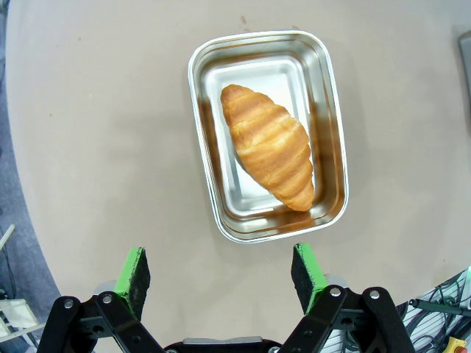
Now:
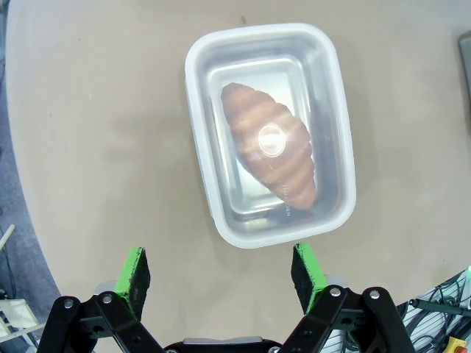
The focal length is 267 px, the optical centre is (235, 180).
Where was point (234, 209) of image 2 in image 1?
[233, 210]
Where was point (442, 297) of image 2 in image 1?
[442, 297]
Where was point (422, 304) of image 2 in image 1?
[422, 304]
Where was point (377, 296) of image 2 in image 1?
on the gripper
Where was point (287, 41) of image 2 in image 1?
[286, 43]
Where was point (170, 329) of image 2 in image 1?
[170, 329]
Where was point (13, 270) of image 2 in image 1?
[13, 270]
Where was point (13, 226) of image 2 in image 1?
[13, 226]
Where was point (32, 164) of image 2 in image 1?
[32, 165]
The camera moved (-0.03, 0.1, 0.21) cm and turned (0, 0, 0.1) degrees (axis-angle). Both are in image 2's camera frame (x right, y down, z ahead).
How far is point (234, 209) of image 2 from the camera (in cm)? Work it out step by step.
Same point in image 1: (233, 210)
Lens distortion: small
Without the rotation = (233, 210) rotated by (0, 0, -0.1) degrees = (233, 210)
Disparity in x = 233 - 234 = -1 px, too small to triangulate
Estimated depth: about 29.5 cm
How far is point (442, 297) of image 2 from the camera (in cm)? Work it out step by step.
Same point in image 1: (442, 297)
Lens distortion: too large to triangulate
Estimated depth: about 52.9 cm
